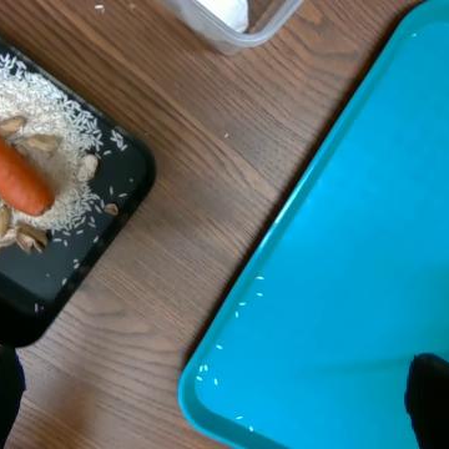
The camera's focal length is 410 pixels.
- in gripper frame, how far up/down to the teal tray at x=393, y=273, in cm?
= down 12.1
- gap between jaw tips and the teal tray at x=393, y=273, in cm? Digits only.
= 30.1
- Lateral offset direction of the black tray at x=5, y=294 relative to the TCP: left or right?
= left
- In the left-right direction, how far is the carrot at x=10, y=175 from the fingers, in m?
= left 0.141
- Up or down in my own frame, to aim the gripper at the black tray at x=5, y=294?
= down
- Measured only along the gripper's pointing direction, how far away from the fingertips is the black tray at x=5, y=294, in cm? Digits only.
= 19.9
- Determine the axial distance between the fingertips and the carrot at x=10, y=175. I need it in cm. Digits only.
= 19.3
